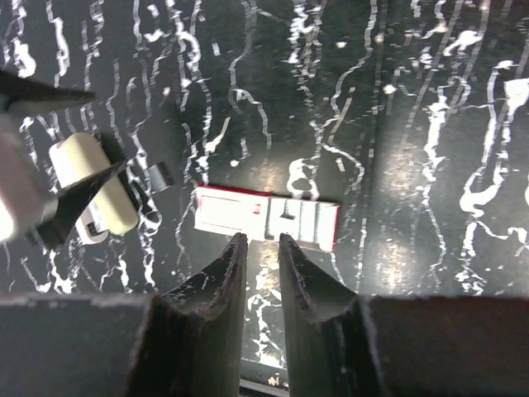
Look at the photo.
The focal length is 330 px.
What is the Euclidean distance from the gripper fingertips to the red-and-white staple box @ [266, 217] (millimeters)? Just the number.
125
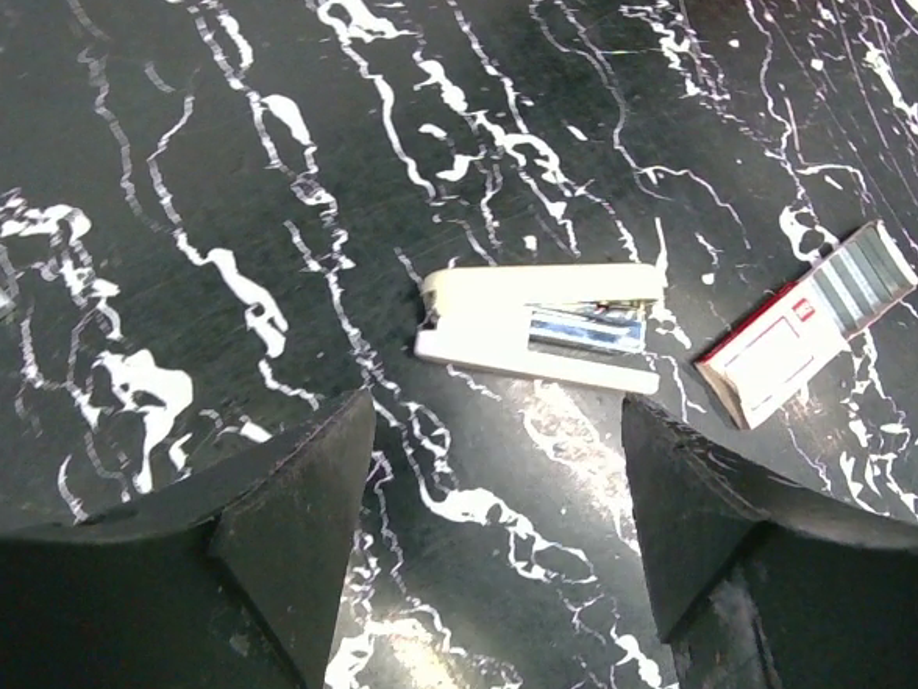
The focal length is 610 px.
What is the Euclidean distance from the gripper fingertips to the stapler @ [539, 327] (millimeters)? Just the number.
112
